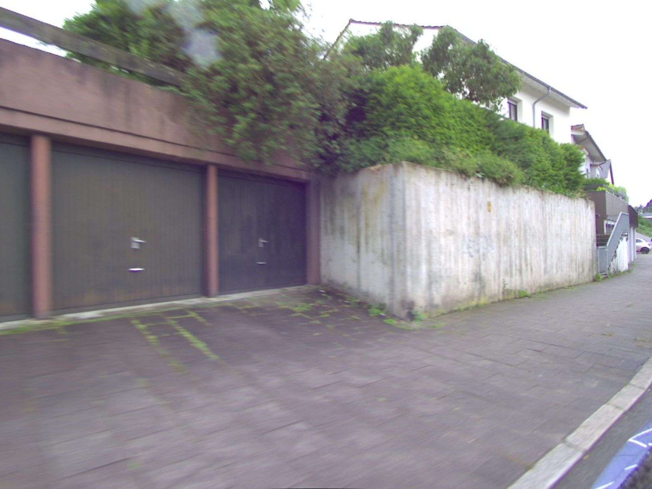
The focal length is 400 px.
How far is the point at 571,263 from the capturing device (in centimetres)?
1233

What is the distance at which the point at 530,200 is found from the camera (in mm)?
10407

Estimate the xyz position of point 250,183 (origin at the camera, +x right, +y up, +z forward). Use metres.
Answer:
(-1.49, 1.17, 7.96)

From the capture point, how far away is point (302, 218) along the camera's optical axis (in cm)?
911

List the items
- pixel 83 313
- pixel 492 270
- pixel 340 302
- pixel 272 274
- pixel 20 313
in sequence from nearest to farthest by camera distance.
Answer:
pixel 20 313, pixel 83 313, pixel 340 302, pixel 272 274, pixel 492 270

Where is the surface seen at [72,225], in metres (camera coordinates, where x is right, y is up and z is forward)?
(-3.46, 0.25, 5.44)

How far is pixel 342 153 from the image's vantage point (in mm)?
8321

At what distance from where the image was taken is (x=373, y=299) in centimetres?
766

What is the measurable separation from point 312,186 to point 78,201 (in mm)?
4727

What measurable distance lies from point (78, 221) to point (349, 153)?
16.1 ft

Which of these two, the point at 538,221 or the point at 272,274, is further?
the point at 538,221

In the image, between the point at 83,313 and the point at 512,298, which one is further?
the point at 512,298

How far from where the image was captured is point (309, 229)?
912 cm

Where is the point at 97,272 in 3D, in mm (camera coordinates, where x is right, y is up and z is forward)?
(-3248, -388, 5681)

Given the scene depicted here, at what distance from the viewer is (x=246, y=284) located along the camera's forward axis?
306 inches

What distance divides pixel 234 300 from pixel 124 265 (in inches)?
70.1

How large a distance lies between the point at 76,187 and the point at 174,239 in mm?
1613

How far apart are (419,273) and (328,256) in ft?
7.97

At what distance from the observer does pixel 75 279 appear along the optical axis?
5476 millimetres

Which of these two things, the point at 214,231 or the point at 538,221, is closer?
the point at 214,231

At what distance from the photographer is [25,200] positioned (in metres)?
4.99

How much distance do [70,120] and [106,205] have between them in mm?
1194

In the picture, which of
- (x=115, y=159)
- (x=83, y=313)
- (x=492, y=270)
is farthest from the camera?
(x=492, y=270)
